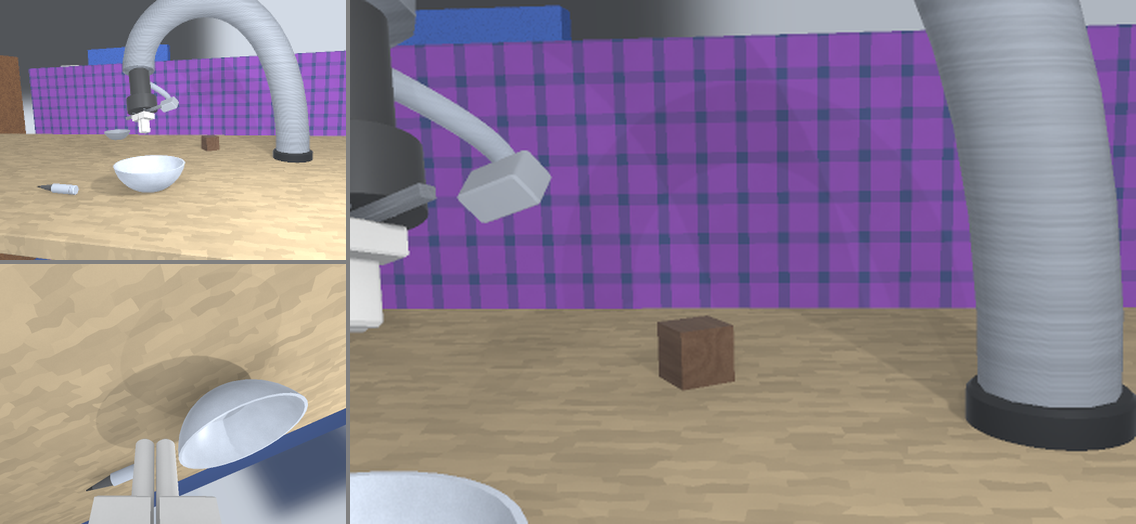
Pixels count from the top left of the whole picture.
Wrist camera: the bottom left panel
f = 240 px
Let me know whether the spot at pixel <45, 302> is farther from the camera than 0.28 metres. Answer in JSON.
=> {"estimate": false}
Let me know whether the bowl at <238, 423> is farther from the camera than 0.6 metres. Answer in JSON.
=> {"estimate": false}
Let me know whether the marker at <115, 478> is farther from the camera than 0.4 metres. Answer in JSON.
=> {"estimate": false}
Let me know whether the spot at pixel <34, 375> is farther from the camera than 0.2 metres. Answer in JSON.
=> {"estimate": false}
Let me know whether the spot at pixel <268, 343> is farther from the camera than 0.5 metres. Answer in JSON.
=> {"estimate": false}
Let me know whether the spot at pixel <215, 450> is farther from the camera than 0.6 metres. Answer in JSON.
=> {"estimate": false}
